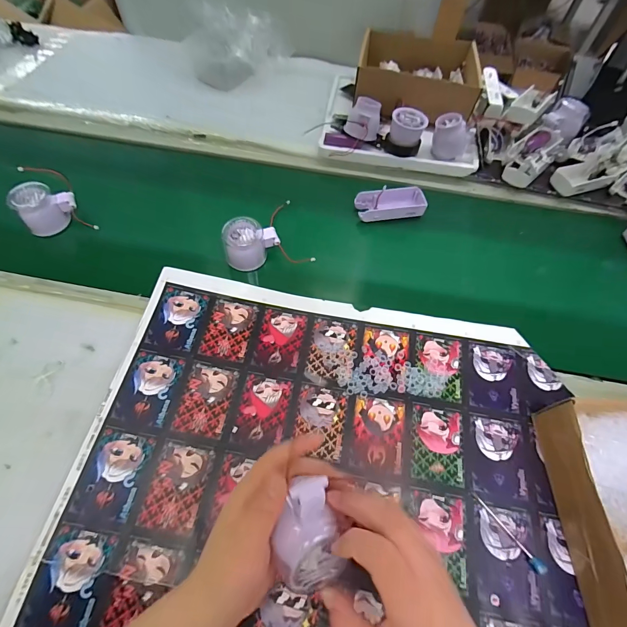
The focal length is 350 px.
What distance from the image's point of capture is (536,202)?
606 mm

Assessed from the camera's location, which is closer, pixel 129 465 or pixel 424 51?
pixel 129 465

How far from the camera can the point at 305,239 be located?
565 mm

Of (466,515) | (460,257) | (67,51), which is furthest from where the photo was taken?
(67,51)

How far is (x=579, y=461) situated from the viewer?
333 millimetres

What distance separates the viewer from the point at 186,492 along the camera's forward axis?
36.4 centimetres

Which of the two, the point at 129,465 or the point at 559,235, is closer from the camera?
the point at 129,465

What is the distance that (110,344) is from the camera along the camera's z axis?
43.2cm

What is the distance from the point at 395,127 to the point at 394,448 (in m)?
0.493

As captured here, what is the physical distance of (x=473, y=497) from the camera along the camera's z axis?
0.370 metres

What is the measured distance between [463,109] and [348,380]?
0.514 meters

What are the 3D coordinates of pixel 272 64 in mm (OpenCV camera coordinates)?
(-85, -514, 732)

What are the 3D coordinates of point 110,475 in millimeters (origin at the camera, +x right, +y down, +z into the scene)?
(-209, 166, 365)

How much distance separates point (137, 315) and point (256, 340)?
15.5 centimetres

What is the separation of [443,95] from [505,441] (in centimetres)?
55.6

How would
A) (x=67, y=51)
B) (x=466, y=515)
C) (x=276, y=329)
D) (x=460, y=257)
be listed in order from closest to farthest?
(x=466, y=515) → (x=276, y=329) → (x=460, y=257) → (x=67, y=51)

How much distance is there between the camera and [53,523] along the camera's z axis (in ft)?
1.118

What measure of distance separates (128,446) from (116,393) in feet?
0.204

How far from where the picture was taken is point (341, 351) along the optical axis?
0.445 metres

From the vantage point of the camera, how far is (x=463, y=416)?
1.354ft

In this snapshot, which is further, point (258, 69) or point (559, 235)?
point (258, 69)

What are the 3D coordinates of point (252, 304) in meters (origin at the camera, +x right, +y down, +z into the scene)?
(-0.081, -0.012, 0.473)

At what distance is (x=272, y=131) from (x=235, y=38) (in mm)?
175
